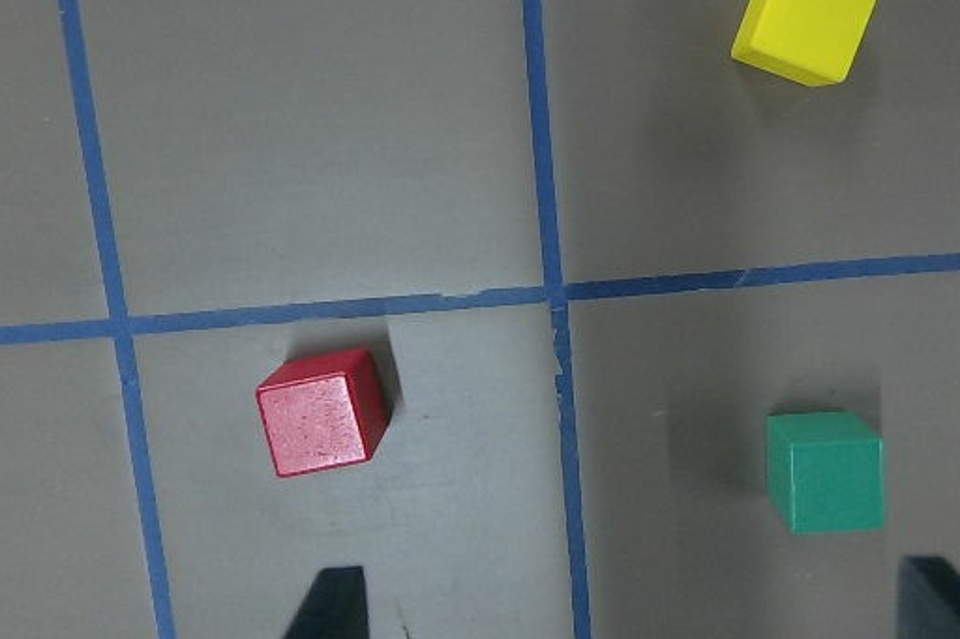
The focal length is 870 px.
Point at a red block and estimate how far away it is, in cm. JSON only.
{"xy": [325, 416], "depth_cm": 43.7}
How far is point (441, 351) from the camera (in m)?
0.486
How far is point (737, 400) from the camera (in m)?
0.495
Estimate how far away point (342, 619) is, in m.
0.130
